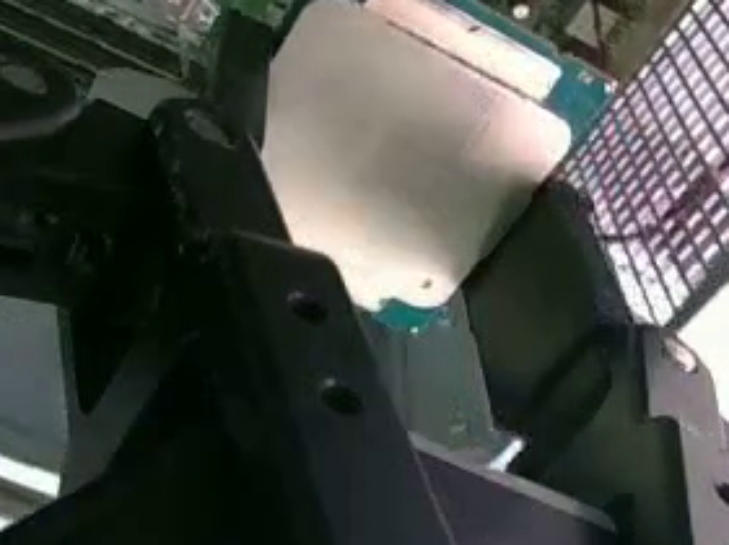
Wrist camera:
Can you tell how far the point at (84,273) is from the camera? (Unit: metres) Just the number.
0.109
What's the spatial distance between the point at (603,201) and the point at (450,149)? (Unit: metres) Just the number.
0.155
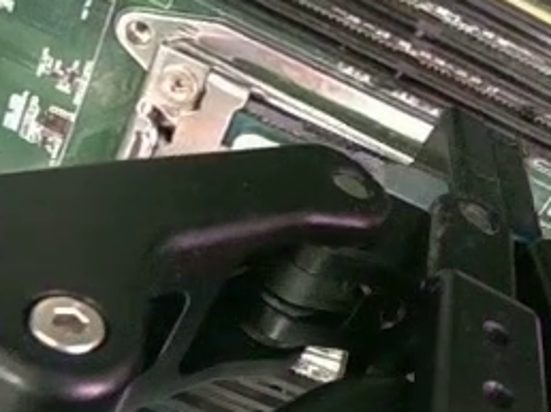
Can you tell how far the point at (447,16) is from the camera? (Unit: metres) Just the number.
0.176
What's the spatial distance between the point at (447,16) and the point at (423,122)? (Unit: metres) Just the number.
0.026
